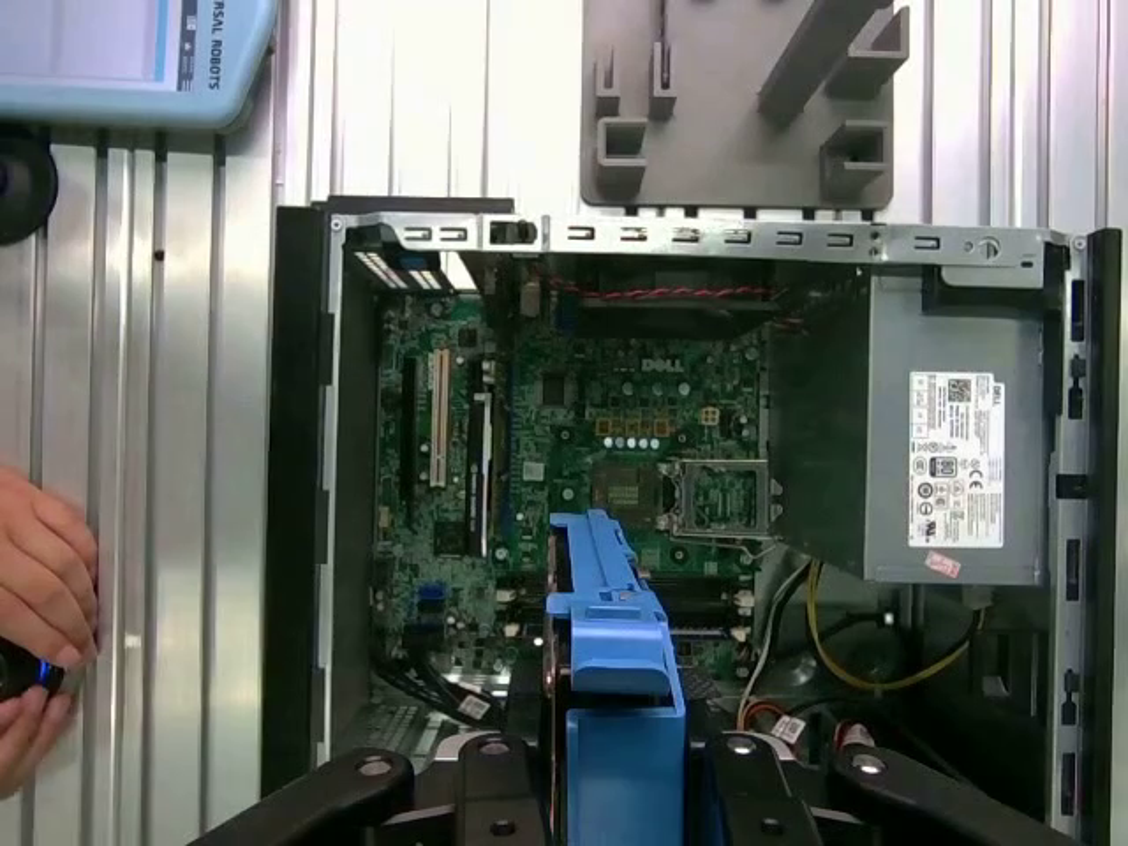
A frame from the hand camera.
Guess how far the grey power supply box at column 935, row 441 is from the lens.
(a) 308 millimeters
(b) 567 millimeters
(a) 308 millimeters
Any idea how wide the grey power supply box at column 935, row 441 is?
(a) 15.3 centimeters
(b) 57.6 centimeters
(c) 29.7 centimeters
(a) 15.3 centimeters
